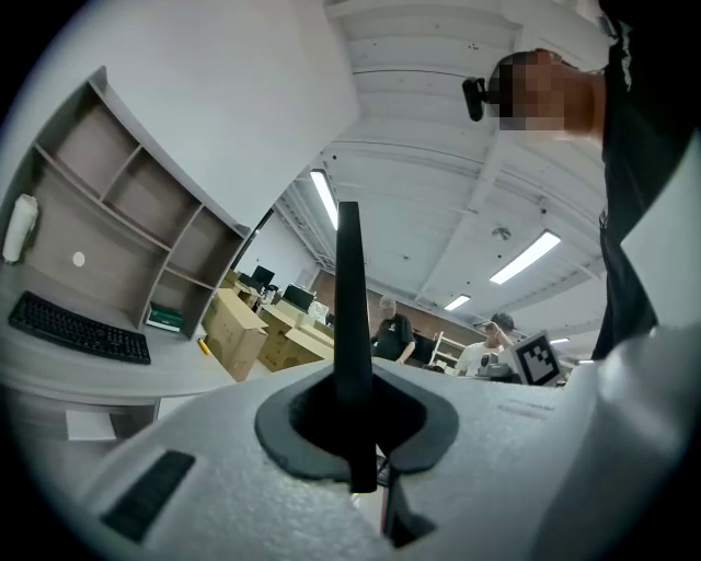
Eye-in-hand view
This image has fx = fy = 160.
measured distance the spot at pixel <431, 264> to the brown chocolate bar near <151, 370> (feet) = Not in the image.
